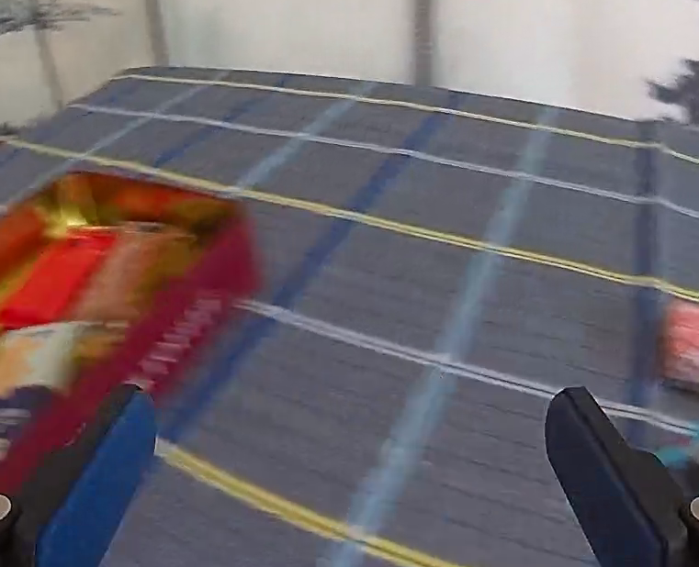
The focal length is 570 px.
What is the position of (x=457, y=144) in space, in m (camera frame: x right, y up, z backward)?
(0.099, 0.126, -0.498)

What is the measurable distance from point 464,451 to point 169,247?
223 mm

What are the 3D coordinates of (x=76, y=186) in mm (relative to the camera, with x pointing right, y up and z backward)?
(-210, 71, -394)

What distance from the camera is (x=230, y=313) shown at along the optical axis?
330 millimetres

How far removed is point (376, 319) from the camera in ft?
1.07

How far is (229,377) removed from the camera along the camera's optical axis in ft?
0.97

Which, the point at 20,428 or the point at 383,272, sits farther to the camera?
the point at 383,272

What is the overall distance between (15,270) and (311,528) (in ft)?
0.97

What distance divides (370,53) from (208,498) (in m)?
0.70

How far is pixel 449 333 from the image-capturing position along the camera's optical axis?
315 millimetres

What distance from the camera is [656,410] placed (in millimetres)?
258

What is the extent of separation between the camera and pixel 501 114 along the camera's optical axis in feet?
1.80

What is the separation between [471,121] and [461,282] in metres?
0.25

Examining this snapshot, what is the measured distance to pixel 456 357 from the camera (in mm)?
300

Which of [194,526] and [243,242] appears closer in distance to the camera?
[194,526]

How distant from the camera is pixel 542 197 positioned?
41.9 centimetres

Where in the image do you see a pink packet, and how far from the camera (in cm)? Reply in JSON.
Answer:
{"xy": [697, 337], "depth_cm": 26.2}

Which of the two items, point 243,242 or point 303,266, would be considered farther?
point 303,266
